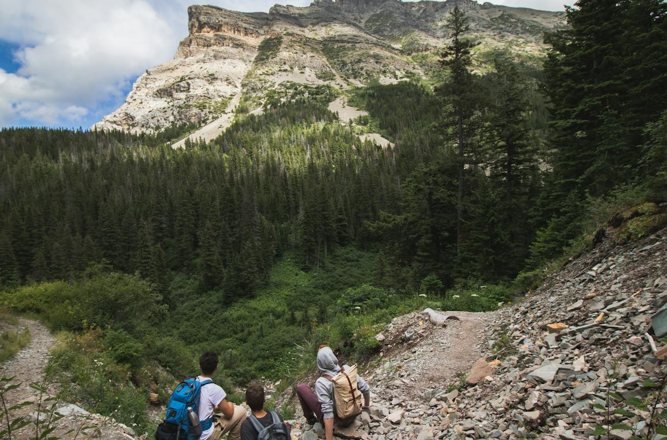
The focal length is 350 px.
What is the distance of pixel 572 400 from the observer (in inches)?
160

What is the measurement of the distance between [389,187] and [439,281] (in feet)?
173

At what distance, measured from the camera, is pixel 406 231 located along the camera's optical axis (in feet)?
75.3

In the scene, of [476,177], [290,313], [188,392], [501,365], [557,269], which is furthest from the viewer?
[290,313]

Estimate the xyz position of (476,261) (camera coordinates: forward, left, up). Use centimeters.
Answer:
(1881, -732, -222)

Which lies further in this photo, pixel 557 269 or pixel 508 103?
pixel 508 103

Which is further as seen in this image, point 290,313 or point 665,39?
point 290,313

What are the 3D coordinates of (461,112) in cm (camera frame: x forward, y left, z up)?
(1876, -639, 540)

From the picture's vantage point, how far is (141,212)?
67052mm

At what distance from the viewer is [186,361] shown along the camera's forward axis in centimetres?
2024

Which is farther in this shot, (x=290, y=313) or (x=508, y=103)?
(x=290, y=313)

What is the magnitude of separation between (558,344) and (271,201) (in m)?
68.3

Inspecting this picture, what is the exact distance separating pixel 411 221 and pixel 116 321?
18.4 m

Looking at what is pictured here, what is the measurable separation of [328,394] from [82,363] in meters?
11.0

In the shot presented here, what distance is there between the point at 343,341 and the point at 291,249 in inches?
1829

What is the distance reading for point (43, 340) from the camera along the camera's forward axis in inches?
552

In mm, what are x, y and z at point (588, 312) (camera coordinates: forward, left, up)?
(6371, -4372, -1618)

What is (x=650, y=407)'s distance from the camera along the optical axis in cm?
340

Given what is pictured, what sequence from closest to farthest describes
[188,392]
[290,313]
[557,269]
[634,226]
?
1. [188,392]
2. [634,226]
3. [557,269]
4. [290,313]

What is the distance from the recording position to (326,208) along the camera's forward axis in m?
54.6

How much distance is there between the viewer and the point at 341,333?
40.0ft

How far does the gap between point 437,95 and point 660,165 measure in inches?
399

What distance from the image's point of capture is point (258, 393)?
15.1ft
